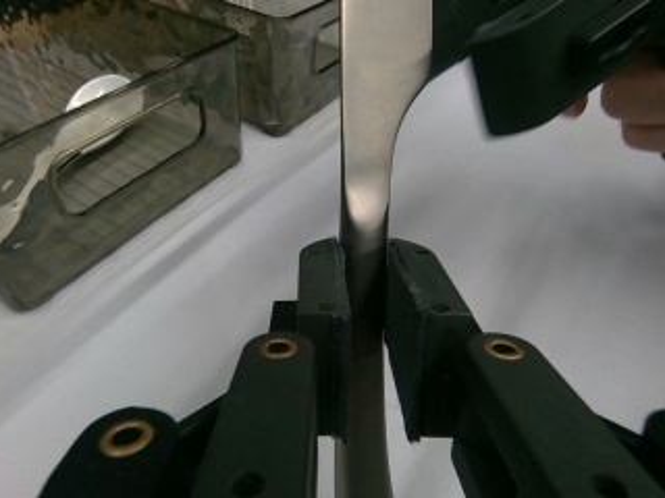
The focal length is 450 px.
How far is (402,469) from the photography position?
164 millimetres

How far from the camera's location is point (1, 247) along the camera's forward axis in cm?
16.8

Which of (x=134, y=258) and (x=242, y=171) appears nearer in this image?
(x=134, y=258)

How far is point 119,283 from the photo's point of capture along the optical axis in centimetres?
20.8

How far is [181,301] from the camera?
204 mm

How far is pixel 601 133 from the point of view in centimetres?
34.6

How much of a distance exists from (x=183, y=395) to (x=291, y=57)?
0.20m

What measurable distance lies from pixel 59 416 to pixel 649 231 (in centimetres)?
31.8

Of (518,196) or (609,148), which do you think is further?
(609,148)

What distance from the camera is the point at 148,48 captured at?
27.4 cm

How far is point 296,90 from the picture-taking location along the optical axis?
11.43 inches

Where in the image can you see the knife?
[379,125]

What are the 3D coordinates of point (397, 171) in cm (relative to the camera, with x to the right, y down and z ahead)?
(4.2, -5.0, 28.9)

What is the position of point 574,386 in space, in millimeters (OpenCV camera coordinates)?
(104, 59, 194)

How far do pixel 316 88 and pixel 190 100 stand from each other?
11.8 cm

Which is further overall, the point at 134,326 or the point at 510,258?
the point at 510,258

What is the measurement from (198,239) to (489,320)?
15.0 cm

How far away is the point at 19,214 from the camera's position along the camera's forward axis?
0.17m
